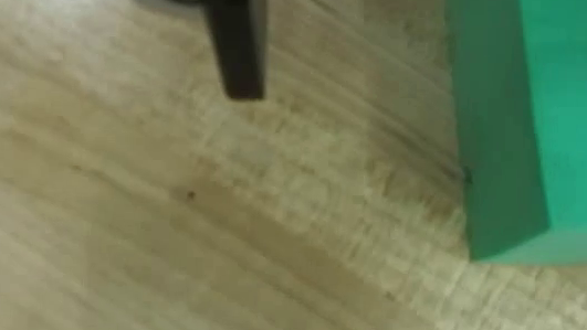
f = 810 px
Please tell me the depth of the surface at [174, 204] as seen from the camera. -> 20.7cm
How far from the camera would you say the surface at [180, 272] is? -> 20.4cm
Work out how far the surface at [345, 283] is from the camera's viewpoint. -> 20.8cm
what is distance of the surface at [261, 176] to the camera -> 21.1cm
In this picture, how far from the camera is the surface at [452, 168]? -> 21.8cm
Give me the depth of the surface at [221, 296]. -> 20.4cm
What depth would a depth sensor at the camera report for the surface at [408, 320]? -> 20.8cm
